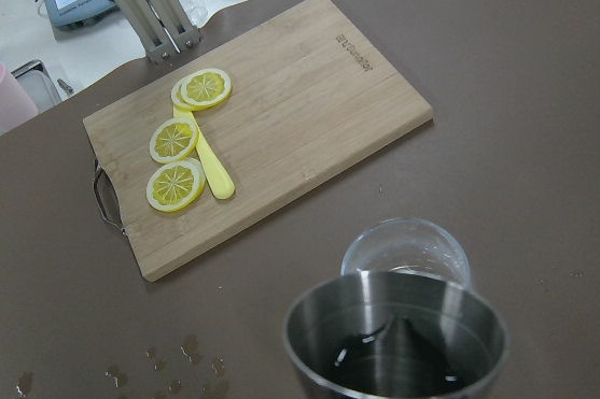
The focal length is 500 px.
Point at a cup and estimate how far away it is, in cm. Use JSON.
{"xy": [413, 368], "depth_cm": 26.6}
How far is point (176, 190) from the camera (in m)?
0.50
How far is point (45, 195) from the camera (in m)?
0.56
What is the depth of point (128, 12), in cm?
56.3
